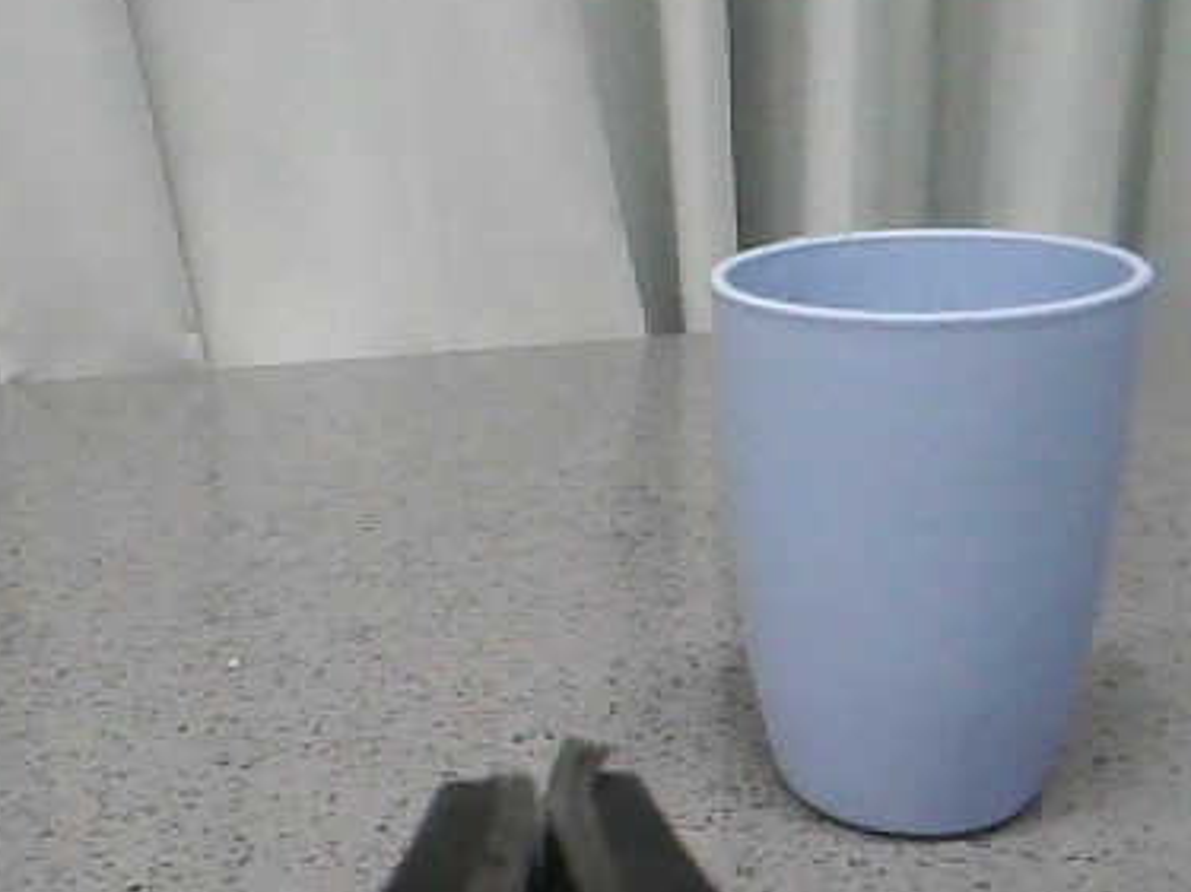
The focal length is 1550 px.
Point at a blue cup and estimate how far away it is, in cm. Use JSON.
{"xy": [925, 525], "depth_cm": 26.6}
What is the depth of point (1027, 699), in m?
0.286
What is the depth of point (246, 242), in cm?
67.3
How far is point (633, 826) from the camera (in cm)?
10.9
